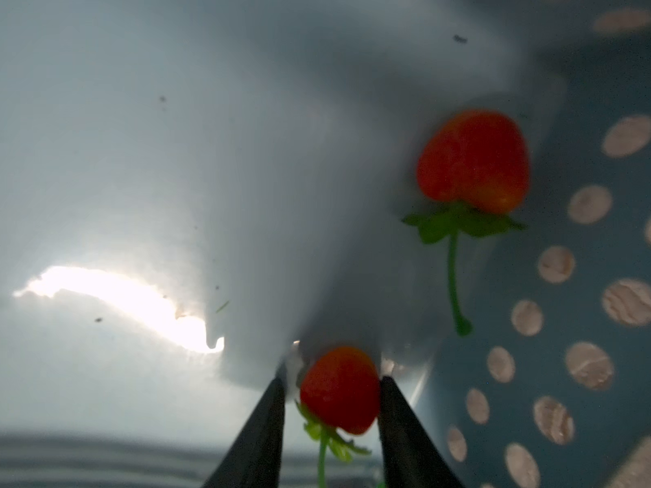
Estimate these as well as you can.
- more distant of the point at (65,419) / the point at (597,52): The point at (65,419)
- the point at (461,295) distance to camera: 9.1 centimetres
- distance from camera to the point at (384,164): 7.4 centimetres
